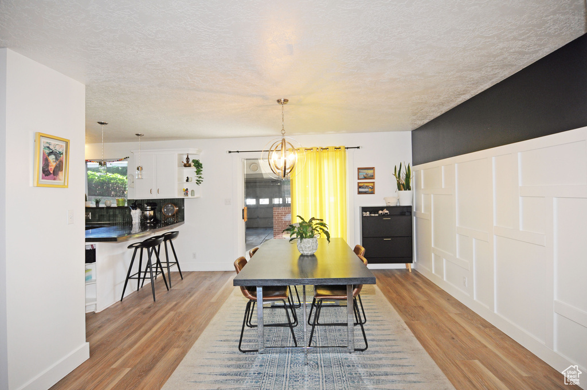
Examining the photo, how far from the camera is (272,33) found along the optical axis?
2.04 m

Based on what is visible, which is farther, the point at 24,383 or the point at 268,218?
the point at 268,218

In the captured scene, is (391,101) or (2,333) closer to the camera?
(2,333)

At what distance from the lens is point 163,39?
6.83ft

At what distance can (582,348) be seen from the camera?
220 cm

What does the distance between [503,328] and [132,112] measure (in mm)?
4699

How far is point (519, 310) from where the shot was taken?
2844 millimetres

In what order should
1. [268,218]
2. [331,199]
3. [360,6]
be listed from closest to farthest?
1. [360,6]
2. [331,199]
3. [268,218]

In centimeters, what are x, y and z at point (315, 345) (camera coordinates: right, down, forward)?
(20, 137, 289)

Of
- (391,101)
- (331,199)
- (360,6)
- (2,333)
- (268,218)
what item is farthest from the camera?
(268,218)

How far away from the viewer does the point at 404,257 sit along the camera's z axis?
5.34 metres

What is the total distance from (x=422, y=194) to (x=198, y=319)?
3.78 meters

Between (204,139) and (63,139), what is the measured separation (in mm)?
3357

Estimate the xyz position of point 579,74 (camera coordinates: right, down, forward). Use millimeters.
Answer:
(2012, -850, 2236)

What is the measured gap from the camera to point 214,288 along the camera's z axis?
4.72m

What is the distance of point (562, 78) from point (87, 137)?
625cm

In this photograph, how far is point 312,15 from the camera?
1.83m

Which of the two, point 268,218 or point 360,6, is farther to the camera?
point 268,218

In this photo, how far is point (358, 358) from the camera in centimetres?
264

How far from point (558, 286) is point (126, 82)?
155 inches

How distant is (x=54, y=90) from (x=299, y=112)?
8.28 feet

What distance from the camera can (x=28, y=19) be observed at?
5.96 feet

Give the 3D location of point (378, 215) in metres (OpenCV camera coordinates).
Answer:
(1.43, 0.35, 5.32)
